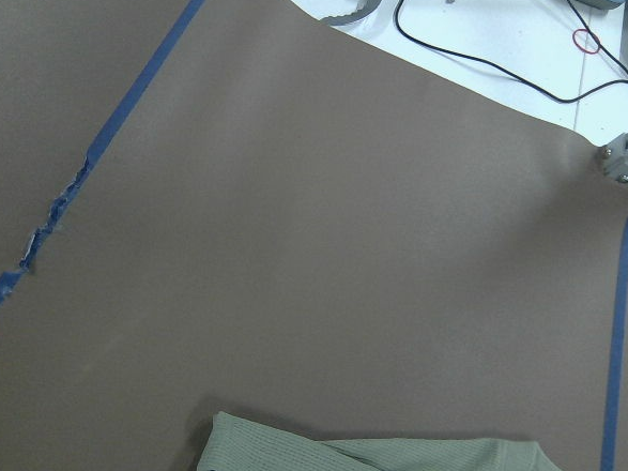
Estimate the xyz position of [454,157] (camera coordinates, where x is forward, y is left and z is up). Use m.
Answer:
(0.400, -0.112, 0.062)

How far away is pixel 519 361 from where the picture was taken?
0.345 meters

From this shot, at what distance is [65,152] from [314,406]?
230 millimetres

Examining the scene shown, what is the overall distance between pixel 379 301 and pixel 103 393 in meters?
0.178

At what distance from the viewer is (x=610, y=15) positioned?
689mm

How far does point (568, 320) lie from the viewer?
0.366 metres

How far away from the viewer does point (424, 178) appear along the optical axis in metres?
0.386

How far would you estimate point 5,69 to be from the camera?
0.342 meters

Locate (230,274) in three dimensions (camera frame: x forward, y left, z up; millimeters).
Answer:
(322, 54, -25)

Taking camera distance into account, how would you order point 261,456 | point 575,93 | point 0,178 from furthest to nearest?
1. point 575,93
2. point 0,178
3. point 261,456

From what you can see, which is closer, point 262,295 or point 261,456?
point 261,456

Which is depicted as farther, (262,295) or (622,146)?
(622,146)

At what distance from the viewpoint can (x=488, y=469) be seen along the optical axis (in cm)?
31.1

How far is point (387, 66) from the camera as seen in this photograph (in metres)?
0.421

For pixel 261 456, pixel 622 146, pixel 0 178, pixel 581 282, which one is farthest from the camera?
pixel 622 146

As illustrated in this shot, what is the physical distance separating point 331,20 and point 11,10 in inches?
12.65

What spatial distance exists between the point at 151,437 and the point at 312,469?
0.305 feet

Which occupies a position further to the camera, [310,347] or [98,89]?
[98,89]

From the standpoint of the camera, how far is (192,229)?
12.90 inches

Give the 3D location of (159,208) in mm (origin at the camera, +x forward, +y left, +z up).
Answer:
(328, 102, 18)

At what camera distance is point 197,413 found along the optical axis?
28.6cm

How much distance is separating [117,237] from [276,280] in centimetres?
10.5

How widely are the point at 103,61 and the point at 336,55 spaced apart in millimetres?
181
